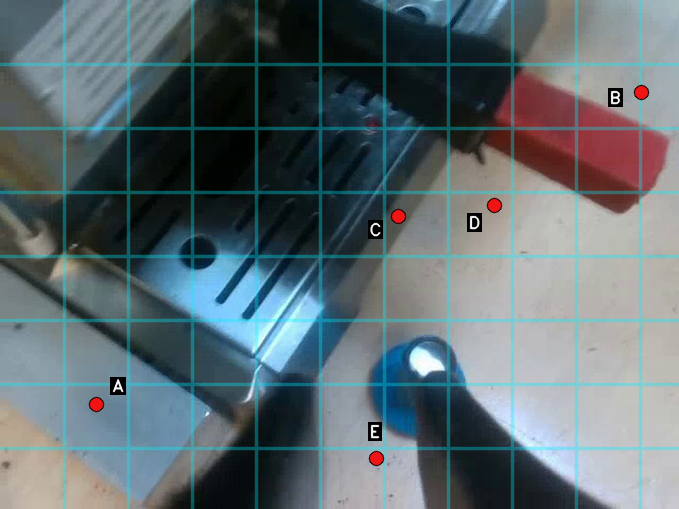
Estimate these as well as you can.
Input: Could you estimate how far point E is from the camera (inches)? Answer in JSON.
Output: {"answer_in": 13.1}
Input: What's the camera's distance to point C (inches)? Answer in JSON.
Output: {"answer_in": 13.7}
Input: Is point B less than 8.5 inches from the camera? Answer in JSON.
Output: {"answer": false}
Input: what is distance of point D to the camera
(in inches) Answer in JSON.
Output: {"answer_in": 15.2}
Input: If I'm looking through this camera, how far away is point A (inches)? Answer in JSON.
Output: {"answer_in": 11.7}
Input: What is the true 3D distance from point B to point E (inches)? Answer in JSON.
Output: {"answer_in": 11.0}
